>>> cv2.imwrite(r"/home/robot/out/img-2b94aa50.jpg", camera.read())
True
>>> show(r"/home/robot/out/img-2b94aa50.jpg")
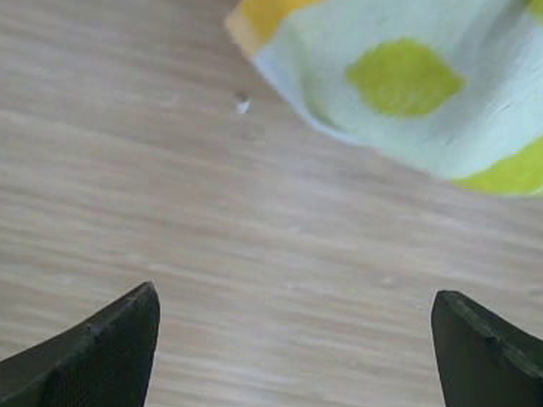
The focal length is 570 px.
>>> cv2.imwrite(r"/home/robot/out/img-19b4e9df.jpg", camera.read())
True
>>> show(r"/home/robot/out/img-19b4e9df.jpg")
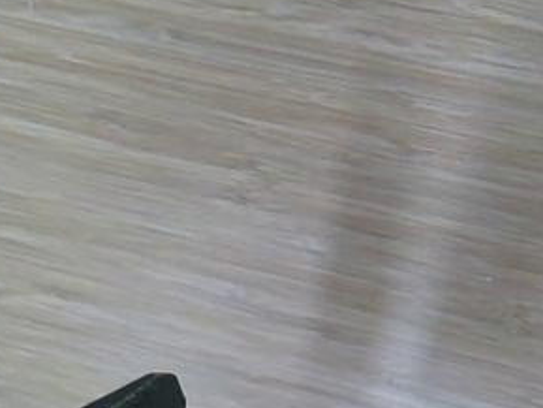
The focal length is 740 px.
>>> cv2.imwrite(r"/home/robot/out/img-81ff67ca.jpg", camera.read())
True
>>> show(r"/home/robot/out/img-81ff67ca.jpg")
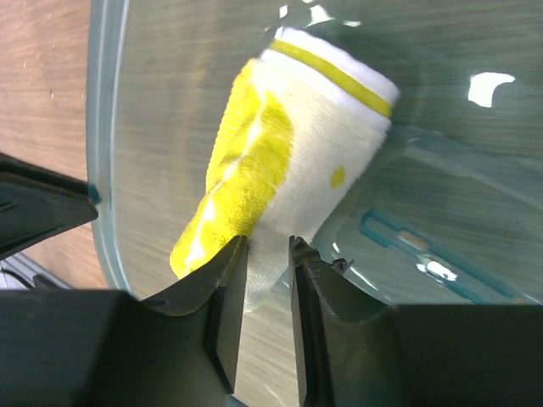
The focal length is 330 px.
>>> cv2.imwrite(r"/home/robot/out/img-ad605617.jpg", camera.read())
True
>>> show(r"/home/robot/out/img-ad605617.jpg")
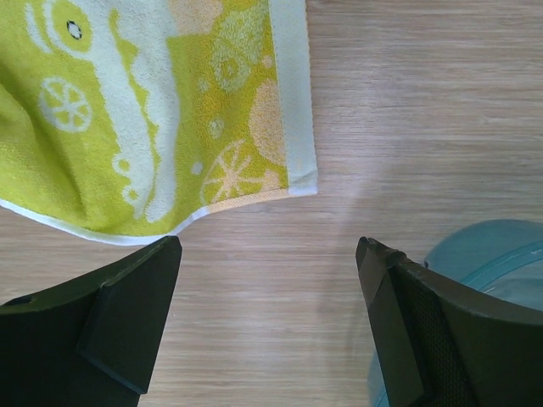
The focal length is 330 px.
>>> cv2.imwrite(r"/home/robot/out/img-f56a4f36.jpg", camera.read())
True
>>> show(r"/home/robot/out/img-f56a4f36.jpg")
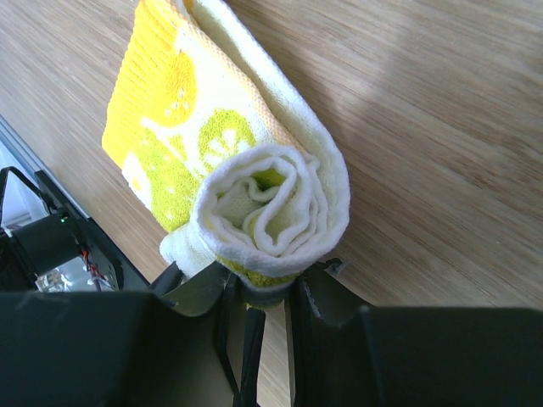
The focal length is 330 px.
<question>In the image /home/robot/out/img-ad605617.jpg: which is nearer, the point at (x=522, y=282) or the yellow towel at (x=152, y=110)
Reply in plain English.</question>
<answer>Should be the yellow towel at (x=152, y=110).</answer>
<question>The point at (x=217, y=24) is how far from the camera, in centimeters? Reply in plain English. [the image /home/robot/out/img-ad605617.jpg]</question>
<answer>Somewhere near 18.3 cm.</answer>
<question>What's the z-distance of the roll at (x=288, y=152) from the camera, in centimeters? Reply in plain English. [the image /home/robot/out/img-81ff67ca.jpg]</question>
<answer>Somewhere near 13.7 cm.</answer>
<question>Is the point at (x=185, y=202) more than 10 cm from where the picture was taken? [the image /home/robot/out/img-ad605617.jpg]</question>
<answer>Yes</answer>
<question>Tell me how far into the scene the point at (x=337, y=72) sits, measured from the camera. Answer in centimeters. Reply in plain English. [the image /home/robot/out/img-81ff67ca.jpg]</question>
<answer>Roughly 13.1 cm.</answer>
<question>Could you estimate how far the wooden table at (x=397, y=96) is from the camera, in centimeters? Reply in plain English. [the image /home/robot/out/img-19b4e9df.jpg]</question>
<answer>25.4 cm.</answer>
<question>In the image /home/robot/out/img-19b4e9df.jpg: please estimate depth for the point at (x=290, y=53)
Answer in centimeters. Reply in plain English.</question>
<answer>That's 26.6 cm.</answer>
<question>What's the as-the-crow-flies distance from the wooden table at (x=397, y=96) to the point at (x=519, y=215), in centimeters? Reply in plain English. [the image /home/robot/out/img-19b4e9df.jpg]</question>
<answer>5.8 cm or so.</answer>
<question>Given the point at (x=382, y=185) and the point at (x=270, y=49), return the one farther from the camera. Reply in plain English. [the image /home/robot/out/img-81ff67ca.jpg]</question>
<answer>The more distant is the point at (x=382, y=185).</answer>
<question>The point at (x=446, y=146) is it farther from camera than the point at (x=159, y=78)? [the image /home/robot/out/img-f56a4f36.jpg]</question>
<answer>No</answer>
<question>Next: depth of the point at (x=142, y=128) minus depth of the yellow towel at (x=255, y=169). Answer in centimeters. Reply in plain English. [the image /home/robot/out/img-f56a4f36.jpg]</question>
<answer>Around 5.9 cm, I think.</answer>
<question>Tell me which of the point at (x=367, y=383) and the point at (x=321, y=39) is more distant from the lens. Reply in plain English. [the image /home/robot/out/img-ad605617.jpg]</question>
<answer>Looks like the point at (x=367, y=383).</answer>
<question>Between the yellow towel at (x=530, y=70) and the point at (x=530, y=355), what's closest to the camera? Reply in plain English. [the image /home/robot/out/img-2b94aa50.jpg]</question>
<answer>Going with the point at (x=530, y=355).</answer>
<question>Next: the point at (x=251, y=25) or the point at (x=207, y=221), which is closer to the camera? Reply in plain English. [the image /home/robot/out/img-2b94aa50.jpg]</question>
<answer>Going with the point at (x=251, y=25).</answer>
